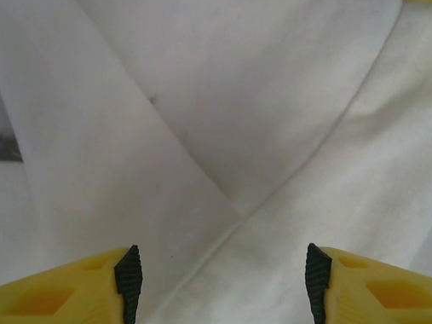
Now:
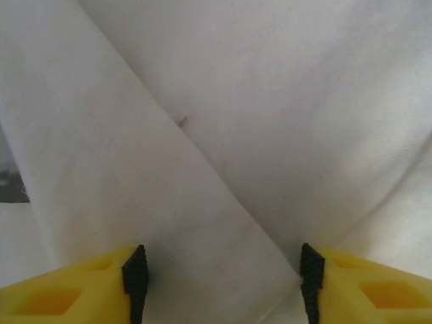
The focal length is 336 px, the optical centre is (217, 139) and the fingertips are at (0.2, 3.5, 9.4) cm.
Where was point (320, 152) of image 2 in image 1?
[260, 126]
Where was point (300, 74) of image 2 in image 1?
[245, 65]
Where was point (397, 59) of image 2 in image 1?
[316, 59]
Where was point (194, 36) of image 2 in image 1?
[164, 30]
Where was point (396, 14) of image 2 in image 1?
[315, 26]
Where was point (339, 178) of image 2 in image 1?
[273, 146]
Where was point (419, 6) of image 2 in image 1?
[331, 22]
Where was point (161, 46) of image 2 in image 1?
[138, 36]
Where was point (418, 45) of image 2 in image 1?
[331, 50]
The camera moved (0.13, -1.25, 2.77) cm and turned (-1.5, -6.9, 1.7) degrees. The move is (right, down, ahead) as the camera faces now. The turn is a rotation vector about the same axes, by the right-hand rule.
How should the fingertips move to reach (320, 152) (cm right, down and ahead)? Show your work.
In image 1: (260, 126)
Lens distortion: small
Without the rotation = (260, 126) rotated by (1.5, 6.9, -1.7) degrees = (302, 115)
Disparity in y = 115 - 152 = -37 px
Pixels from centre = 115 - 139 = -24 px
Depth = (focal length · move down - pixels from centre · move ahead) / disparity = (336 · (-1.25) - (-24) · 2.77) / (-37) = (-420 - (-66.48)) / (-37) = -353.52 / (-37) = 9.6 cm
Right of the camera = (x - centre x) · depth / focal length = (320 - 217) · 9.6 / 336 = 2.9 cm
Down from the camera = (y - centre y) · depth / focal length = (152 - 139) · 9.6 / 336 = 0.4 cm
Offset = (right, down, depth) - fingertips = (2.9, 0.4, 9.6) - (0.2, 3.5, 9.4) = (2.7, -3.1, 0.2) cm
Between the fingers? no
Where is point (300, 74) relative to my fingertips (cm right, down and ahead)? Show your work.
In image 1: (245, 65)
Lens distortion: small
Without the rotation = (245, 65) rotated by (1.5, 6.9, -1.7) degrees = (284, 53)
Disparity in y = 53 - 74 = -21 px
Pixels from centre = 53 - 139 = -86 px
Depth = (focal length · move down - pixels from centre · move ahead) / disparity = (336 · (-1.25) - (-86) · 2.77) / (-21) = (-420 - (-238.22)) / (-21) = -181.78 / (-21) = 8.7 cm
Right of the camera = (x - centre x) · depth / focal length = (300 - 217) · 8.7 / 336 = 2.1 cm
Down from the camera = (y - centre y) · depth / focal length = (74 - 139) · 8.7 / 336 = -1.7 cm
Offset = (right, down, depth) - fingertips = (2.1, -1.7, 8.7) - (0.2, 3.5, 9.4) = (1.9, -5.2, -0.7) cm
Between the fingers? no
